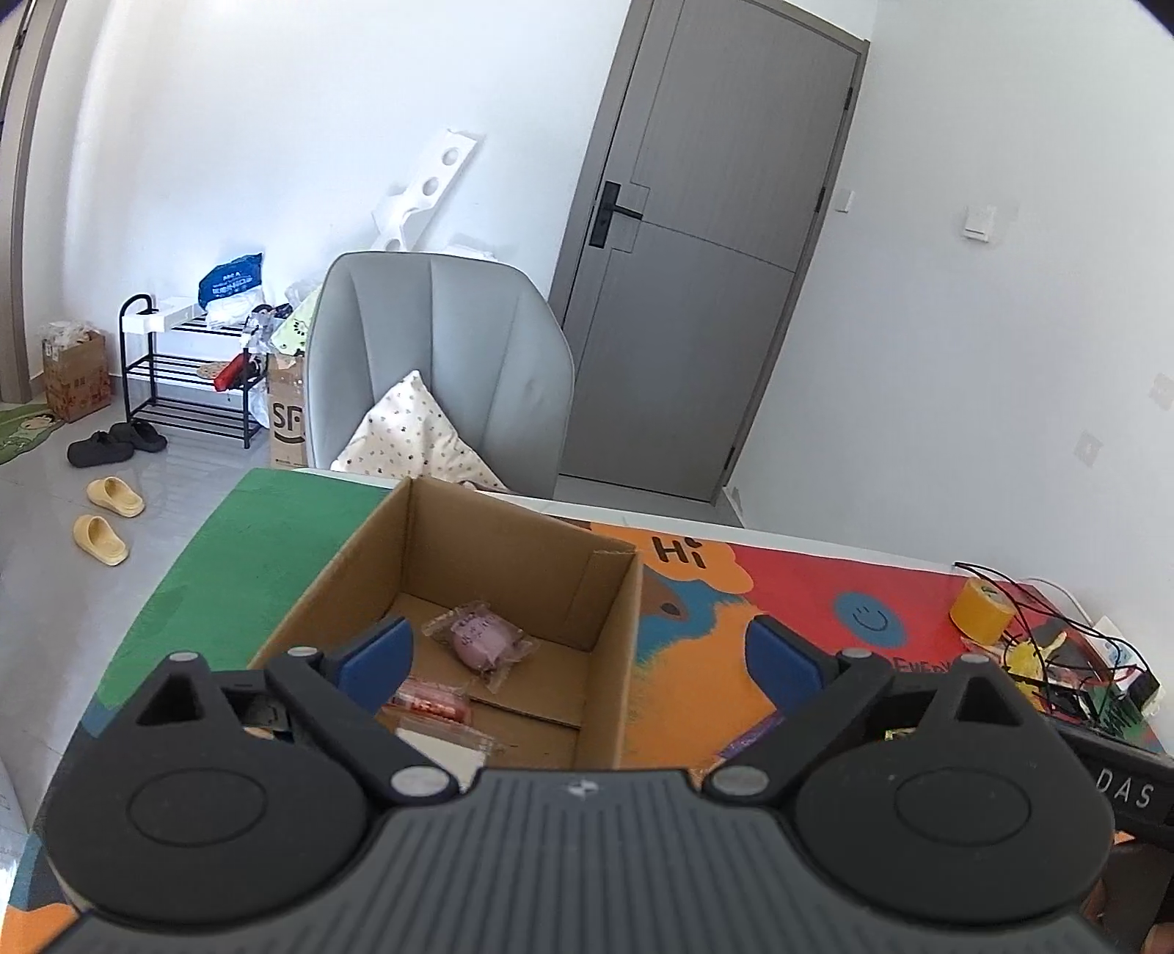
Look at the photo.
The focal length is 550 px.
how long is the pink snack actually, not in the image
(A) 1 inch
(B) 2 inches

B

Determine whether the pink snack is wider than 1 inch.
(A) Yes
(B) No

A

